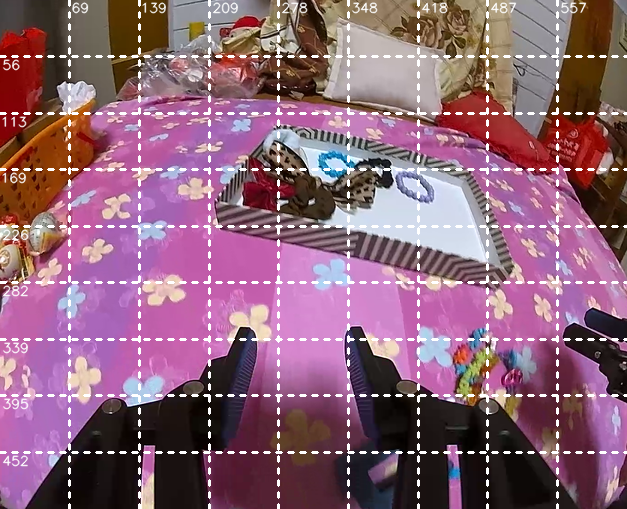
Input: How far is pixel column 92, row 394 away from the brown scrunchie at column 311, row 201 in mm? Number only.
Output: 289
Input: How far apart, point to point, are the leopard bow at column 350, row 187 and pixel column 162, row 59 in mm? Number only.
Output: 798
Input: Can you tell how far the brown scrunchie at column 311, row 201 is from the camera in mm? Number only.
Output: 307
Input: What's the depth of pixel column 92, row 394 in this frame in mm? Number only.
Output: 152
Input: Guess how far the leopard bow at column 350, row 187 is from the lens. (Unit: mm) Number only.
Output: 336
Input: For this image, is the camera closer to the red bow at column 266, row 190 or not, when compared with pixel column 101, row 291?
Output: No
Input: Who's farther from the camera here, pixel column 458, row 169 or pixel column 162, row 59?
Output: pixel column 162, row 59
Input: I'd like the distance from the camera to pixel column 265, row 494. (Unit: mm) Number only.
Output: 131
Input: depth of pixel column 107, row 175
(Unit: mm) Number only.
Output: 358
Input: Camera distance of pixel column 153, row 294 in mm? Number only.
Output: 227
